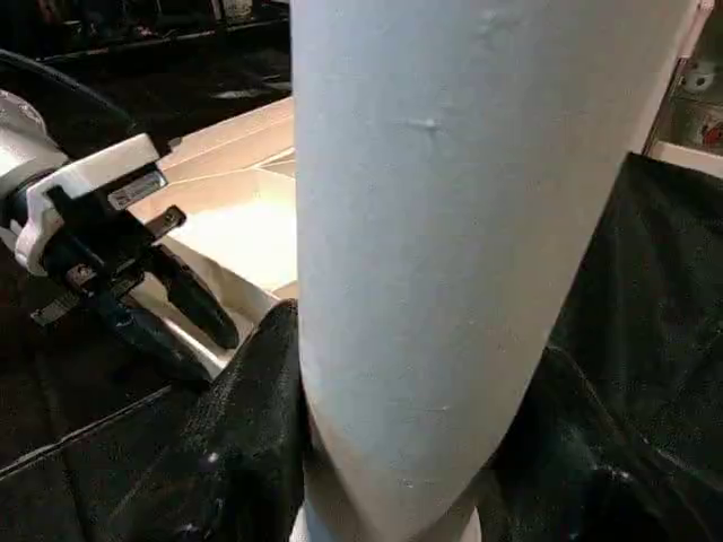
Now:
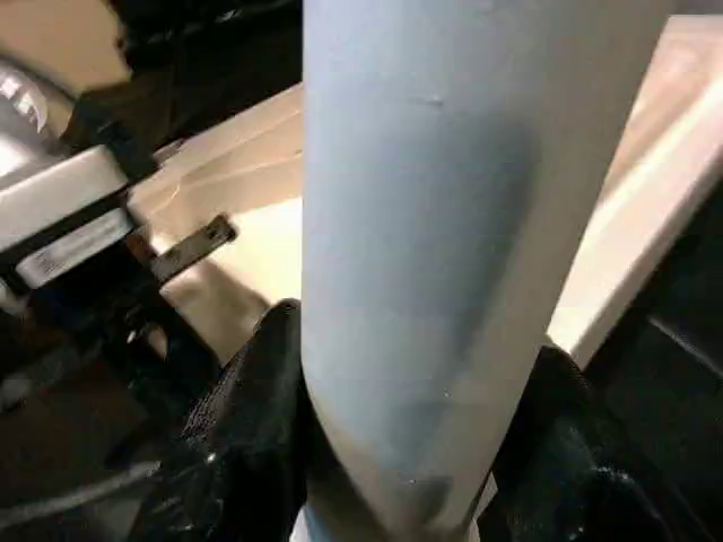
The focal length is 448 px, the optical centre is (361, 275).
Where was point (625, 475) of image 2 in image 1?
on the gripper
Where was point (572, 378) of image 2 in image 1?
on the gripper
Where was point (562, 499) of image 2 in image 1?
on the gripper
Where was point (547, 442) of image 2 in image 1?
on the gripper
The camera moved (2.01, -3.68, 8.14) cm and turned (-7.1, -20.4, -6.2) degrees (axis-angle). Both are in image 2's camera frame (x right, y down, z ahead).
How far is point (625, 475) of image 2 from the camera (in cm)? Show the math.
Match in image 1: it moves with the camera, so can't triangulate
Depth by eye ≈ 5.7 cm
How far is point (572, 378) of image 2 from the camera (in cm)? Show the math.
Match in image 1: it moves with the camera, so can't triangulate
Depth by eye ≈ 7.3 cm
